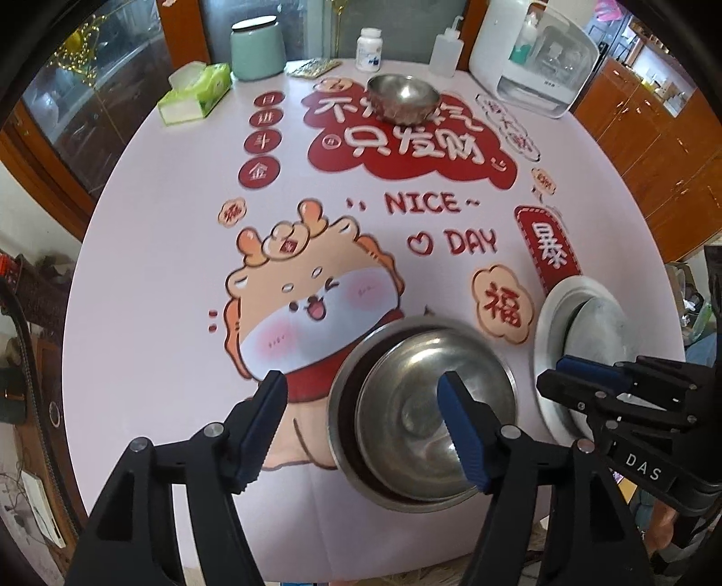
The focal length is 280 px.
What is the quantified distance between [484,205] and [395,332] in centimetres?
23.3

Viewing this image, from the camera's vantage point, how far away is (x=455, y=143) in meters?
0.356

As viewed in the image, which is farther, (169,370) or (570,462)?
(169,370)

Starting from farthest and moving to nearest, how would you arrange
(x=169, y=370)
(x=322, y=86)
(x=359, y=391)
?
(x=322, y=86)
(x=169, y=370)
(x=359, y=391)

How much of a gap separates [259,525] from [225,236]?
300 millimetres

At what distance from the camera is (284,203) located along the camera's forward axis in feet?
0.960

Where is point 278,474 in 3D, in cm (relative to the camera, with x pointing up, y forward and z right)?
(-14.9, 20.5, -7.1)

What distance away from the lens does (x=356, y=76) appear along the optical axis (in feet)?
1.354

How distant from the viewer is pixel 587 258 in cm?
31.2

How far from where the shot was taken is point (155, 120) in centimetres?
35.5

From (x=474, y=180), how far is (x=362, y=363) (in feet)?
0.979

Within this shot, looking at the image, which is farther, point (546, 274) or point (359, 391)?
point (546, 274)

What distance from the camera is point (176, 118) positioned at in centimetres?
33.5

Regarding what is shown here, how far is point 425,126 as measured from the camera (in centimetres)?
36.3

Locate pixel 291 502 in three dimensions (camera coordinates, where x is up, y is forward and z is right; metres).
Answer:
(-0.175, 0.197, -0.060)

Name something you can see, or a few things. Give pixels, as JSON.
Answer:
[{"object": "off-centre shiny steel bowl", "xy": [433, 415]}]

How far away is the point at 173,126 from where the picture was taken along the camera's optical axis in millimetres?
343

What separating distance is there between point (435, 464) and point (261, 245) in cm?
25.4
